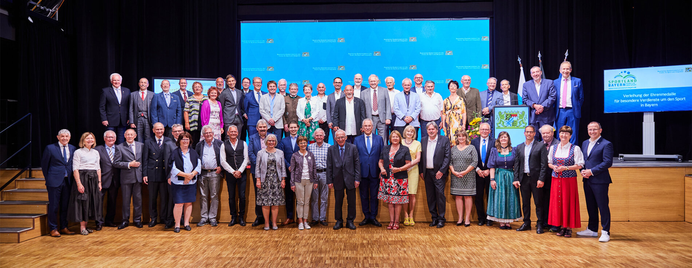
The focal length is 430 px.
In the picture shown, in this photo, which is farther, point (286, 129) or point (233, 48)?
point (233, 48)

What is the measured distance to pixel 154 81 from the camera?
7.68 metres

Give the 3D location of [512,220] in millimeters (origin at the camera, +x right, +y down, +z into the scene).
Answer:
(2083, 1084, 5398)

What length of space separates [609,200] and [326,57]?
219 inches

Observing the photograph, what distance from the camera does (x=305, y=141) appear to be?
545cm

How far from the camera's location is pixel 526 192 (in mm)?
5293

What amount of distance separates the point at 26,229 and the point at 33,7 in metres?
3.92

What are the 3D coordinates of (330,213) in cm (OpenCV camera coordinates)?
(-22, 111, 606)

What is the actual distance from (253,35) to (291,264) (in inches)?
237

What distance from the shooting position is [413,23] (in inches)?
347

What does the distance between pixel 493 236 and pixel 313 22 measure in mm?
5705

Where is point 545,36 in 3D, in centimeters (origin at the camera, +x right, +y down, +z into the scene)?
(392, -191, 846)

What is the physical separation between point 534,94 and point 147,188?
232 inches

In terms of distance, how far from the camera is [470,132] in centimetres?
648

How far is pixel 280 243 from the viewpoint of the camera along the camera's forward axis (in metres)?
4.80

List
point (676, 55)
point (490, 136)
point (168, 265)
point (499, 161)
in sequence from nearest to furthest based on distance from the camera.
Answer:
point (168, 265) < point (499, 161) < point (490, 136) < point (676, 55)

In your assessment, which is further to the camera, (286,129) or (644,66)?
(644,66)

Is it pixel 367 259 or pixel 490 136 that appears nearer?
pixel 367 259

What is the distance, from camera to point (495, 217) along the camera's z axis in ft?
18.0

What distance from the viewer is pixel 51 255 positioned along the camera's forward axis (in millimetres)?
4406

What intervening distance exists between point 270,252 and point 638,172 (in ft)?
16.5

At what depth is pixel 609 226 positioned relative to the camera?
4.71 meters

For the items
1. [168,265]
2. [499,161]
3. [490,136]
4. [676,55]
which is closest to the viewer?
[168,265]
